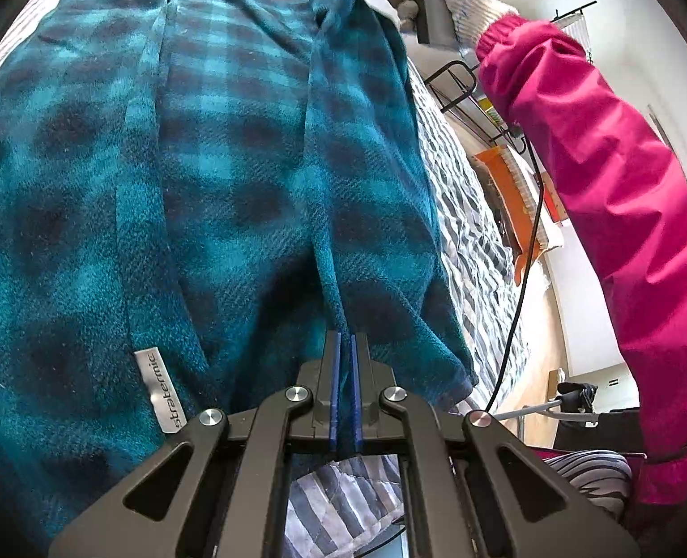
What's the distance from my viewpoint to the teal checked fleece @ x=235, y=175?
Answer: approx. 13.0 centimeters
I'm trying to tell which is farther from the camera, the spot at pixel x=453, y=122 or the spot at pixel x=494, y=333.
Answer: the spot at pixel x=453, y=122
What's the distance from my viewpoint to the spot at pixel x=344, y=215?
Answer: approx. 14.1 centimeters
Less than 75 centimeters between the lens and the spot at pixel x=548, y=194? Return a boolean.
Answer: false
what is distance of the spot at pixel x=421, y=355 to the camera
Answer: approx. 14.1 centimeters
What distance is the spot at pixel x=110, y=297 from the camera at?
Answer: approx. 6.4 centimeters
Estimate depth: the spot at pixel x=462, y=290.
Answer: approx. 25.9 centimeters
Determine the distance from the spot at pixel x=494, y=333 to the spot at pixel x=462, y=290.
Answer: approx. 7.8 centimeters
